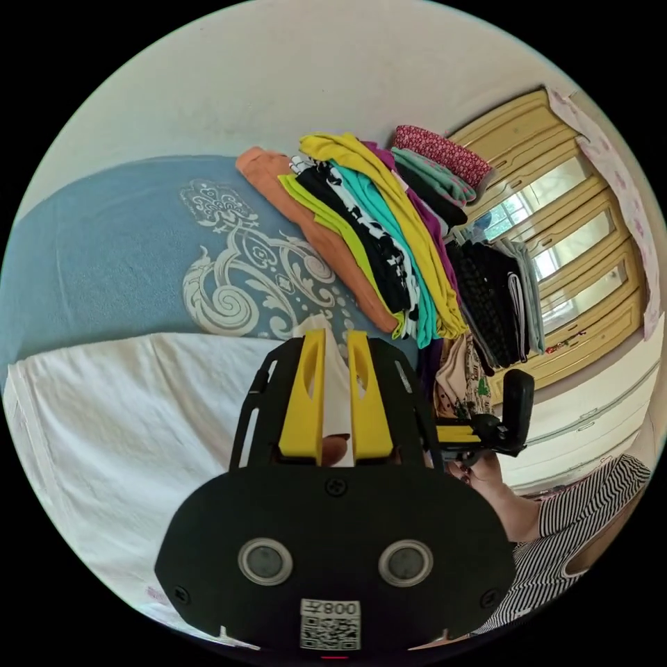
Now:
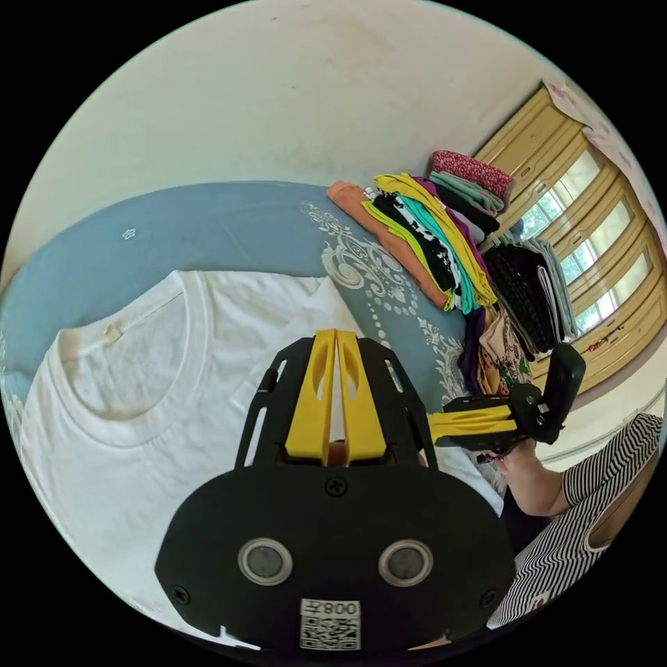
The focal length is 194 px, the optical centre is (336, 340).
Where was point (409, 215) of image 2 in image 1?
[349, 196]
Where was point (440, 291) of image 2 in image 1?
[387, 312]
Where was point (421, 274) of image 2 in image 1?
[362, 287]
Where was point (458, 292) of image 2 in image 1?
[414, 316]
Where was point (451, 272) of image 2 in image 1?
[407, 288]
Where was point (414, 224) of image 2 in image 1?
[355, 212]
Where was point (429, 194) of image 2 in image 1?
[383, 165]
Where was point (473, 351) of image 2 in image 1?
[427, 389]
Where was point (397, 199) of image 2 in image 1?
[333, 172]
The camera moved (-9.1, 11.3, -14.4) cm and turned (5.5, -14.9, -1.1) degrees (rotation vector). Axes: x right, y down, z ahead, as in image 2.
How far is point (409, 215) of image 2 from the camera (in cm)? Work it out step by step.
Same point in image 1: (349, 196)
Lens distortion: too large to triangulate
Estimated depth ≈ 42.2 cm
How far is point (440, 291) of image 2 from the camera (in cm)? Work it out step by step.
Same point in image 1: (387, 312)
Lens distortion: too large to triangulate
Estimated depth ≈ 46.4 cm
